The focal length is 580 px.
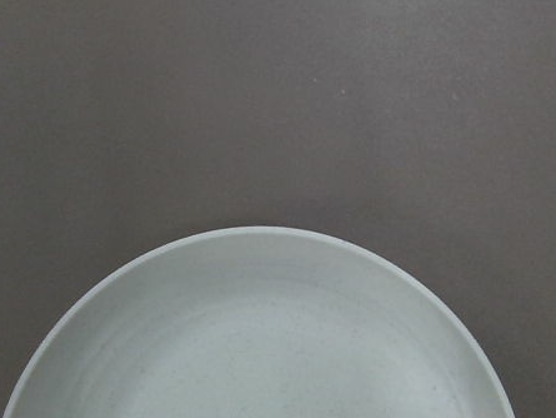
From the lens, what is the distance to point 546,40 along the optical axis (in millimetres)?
278

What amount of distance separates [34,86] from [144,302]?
12.6 cm

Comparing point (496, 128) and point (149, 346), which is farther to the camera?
point (496, 128)

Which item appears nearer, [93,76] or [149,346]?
[149,346]

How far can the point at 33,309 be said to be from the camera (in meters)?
0.261

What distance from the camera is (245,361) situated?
0.243 m

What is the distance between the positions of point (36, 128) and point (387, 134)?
16.7cm

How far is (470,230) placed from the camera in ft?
0.842

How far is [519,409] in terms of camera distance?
23.5cm

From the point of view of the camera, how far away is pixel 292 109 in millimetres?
278

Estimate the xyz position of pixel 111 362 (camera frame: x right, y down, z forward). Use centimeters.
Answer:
(-6.8, 6.3, 24.0)

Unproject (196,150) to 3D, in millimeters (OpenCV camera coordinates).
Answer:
(-38, -27, 276)

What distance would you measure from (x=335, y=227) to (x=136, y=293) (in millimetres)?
91

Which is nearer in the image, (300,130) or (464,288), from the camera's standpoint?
(464,288)

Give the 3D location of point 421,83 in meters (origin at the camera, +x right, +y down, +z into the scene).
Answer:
(0.069, -0.060, 0.277)

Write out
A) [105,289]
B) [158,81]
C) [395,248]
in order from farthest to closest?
[158,81] → [395,248] → [105,289]

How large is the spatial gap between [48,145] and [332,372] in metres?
0.170

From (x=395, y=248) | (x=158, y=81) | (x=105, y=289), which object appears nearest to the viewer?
(x=105, y=289)

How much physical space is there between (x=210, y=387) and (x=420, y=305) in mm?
94

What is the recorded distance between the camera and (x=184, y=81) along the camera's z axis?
0.285 metres

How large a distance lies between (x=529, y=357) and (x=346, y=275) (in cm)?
8.7

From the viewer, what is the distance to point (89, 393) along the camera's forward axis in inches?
9.30

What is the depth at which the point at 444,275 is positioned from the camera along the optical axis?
0.828 feet
